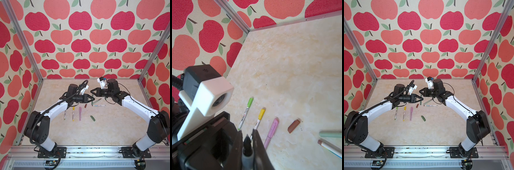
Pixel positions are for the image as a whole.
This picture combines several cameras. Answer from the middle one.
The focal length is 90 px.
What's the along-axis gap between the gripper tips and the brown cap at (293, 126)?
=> 0.125 metres.
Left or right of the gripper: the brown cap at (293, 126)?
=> Right.
